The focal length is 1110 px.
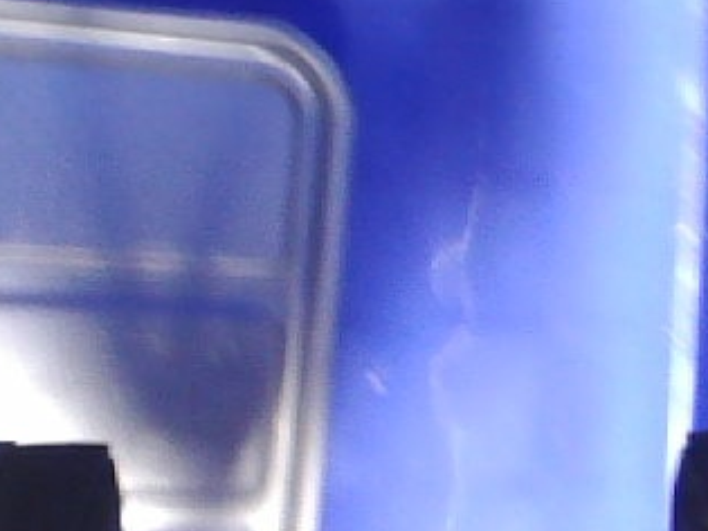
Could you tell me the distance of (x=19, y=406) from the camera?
0.16 metres

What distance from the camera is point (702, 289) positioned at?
0.23 meters

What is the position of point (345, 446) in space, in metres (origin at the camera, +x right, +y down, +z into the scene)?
(-0.001, 0.028, 0.175)

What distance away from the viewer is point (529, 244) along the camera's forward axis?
0.19 metres

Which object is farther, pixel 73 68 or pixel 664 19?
pixel 664 19

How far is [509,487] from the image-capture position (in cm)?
20.4

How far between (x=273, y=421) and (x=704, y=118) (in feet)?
0.38

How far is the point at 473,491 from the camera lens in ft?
0.65

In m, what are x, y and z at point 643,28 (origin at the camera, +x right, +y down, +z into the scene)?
(0.054, -0.044, 0.203)

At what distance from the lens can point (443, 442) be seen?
0.632ft

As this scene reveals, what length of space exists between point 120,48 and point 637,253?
0.11 metres

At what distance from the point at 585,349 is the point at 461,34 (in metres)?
0.06

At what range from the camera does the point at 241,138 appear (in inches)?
6.37

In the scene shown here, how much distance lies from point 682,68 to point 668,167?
0.77 inches

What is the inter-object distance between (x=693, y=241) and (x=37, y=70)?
14.0 cm

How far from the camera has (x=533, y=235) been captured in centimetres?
19.3

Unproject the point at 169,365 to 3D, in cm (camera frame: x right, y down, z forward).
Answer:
(-2.6, 1.4, 15.9)

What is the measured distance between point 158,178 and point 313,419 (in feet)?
0.14

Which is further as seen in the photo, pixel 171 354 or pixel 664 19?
pixel 664 19

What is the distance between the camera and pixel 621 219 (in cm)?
20.6
